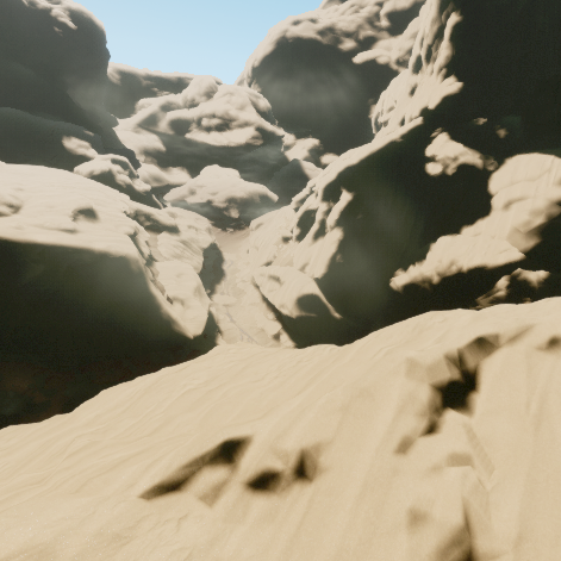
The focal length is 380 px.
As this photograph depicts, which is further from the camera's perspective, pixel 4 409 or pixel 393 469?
pixel 4 409

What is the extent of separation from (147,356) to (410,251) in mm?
22859

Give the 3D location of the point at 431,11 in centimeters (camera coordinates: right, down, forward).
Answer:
(1454, -2575, 3435)

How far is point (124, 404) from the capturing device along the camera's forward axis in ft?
46.6

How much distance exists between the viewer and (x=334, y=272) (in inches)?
1397

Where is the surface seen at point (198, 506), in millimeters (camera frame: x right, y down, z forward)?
(-1454, 4139, 7313)

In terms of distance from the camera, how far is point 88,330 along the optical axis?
28.1 m

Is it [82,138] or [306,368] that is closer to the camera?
[306,368]

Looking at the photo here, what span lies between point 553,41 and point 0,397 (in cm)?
5176

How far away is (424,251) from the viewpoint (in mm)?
30388

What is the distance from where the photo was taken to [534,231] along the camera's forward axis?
996 inches

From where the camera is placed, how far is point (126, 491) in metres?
7.71

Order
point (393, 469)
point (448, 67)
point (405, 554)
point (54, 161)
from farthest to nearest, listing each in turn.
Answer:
point (54, 161) → point (448, 67) → point (393, 469) → point (405, 554)

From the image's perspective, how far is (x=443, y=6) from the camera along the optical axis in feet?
109

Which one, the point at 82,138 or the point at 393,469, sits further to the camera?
the point at 82,138

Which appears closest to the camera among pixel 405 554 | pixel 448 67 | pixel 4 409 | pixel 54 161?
pixel 405 554

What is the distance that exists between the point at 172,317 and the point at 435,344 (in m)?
26.7

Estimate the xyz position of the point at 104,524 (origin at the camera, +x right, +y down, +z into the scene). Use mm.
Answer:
(-2939, 4140, 6965)

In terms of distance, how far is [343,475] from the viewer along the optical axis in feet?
22.1

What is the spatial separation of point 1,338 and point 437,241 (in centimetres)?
3145

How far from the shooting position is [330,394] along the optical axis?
7908mm

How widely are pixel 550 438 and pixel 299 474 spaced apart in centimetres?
457

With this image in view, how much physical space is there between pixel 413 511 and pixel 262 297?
37020 mm
